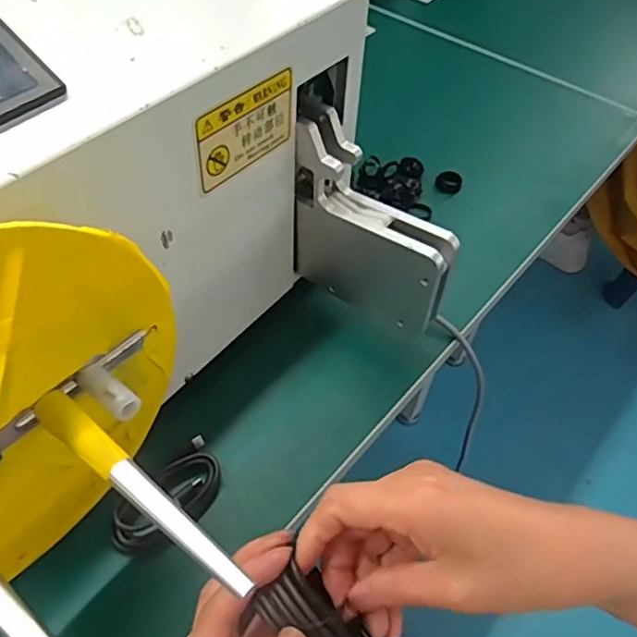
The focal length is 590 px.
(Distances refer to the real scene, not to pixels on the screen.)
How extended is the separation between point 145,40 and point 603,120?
615 mm

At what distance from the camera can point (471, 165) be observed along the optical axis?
2.364ft

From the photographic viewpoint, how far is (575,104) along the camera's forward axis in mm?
748

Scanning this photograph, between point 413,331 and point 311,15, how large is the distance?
8.89 inches

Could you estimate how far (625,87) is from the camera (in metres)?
0.854

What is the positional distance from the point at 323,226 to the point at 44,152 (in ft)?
0.716

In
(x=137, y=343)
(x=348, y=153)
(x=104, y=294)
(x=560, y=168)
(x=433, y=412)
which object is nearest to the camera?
(x=104, y=294)

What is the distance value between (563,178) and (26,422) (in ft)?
1.926

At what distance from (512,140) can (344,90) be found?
375mm

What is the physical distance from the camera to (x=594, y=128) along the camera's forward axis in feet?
2.341

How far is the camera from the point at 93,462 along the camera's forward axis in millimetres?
236

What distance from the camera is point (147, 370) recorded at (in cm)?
29.9

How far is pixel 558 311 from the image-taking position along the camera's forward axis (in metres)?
1.599

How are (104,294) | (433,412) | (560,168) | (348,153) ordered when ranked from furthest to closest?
(433,412), (560,168), (348,153), (104,294)

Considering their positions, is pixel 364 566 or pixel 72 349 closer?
pixel 72 349

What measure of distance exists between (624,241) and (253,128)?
118.3 cm

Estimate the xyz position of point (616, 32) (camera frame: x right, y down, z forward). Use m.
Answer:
(0.453, -0.435, 0.899)

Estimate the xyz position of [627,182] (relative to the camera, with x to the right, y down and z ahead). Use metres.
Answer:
(0.621, -0.274, 1.185)

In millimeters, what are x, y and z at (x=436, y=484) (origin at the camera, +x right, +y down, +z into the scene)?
(50, 70, 247)

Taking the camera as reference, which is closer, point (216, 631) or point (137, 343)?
point (216, 631)

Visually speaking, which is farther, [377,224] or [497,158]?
[497,158]

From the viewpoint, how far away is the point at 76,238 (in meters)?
0.220

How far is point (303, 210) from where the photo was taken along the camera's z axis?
435 mm
